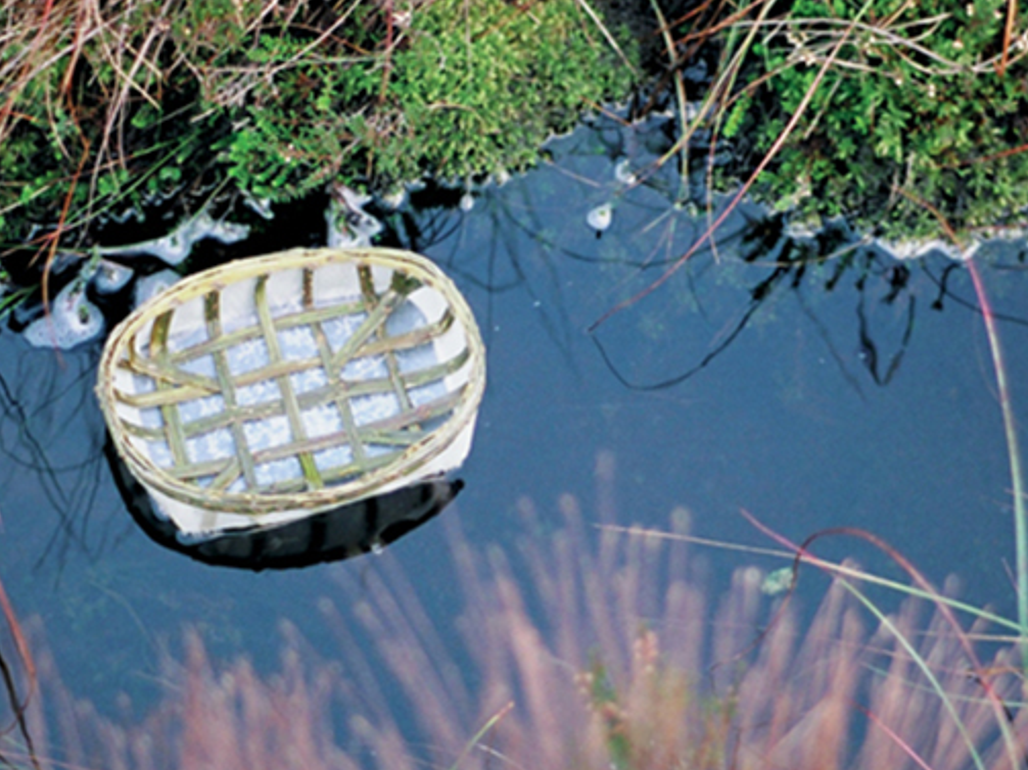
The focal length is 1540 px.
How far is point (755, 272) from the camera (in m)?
0.843
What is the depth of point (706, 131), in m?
0.863
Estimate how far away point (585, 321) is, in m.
0.832
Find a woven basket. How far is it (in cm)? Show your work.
Location: (291, 385)
Opposite edges: (107, 421), (483, 348)
Apparent size = √((483 − 107)² + (421 − 348)²) = 383 px
True size ≈ 21.5 cm
Depth = focal length × true size / apparent size = 1540 × 21.5 / 383 = 86.4 cm
